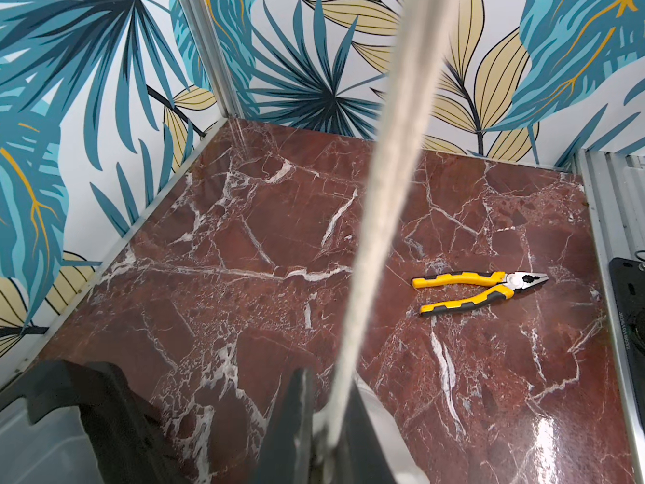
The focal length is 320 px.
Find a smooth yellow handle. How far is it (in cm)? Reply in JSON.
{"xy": [453, 277], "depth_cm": 44.9}
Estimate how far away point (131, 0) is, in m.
0.534
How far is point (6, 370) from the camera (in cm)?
45.0
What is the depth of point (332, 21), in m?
0.579
